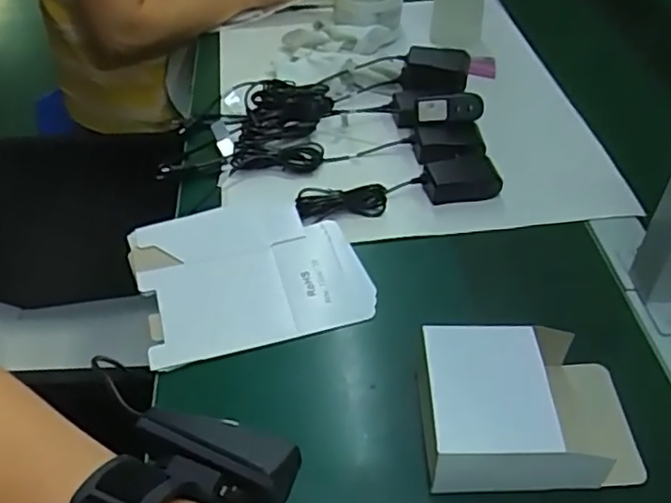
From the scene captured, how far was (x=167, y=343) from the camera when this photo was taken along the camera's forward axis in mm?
527

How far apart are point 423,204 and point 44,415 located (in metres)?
0.440

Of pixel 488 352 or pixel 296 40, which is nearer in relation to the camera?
pixel 488 352

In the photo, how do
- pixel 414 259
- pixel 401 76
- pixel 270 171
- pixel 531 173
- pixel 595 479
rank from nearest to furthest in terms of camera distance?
1. pixel 595 479
2. pixel 414 259
3. pixel 270 171
4. pixel 401 76
5. pixel 531 173

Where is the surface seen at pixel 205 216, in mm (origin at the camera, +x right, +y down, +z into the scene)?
(-124, -33, 617)

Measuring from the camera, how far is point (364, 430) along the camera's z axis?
18.94 inches

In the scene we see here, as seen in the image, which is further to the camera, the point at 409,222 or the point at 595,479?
the point at 409,222

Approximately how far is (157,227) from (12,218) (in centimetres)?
43.8

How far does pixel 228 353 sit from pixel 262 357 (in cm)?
2.7

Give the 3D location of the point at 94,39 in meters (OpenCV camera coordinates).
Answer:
(-0.323, -0.284, 0.868)

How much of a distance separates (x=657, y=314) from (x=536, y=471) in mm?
211

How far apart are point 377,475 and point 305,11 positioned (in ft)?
2.277

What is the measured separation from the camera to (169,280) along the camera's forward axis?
565 mm

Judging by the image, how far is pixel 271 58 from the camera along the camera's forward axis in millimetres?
870

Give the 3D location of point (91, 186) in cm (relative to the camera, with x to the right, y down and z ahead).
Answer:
(-32.6, -8.7, 86.2)

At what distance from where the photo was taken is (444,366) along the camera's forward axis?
448mm

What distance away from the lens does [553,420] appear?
42.1 centimetres

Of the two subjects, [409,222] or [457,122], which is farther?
[457,122]

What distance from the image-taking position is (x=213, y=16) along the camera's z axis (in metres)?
0.899

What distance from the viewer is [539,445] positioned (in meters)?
0.406

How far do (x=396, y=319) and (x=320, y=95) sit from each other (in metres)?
0.334

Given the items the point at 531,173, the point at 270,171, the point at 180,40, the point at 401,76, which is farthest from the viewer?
the point at 531,173

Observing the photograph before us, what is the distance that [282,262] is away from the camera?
1.908 ft
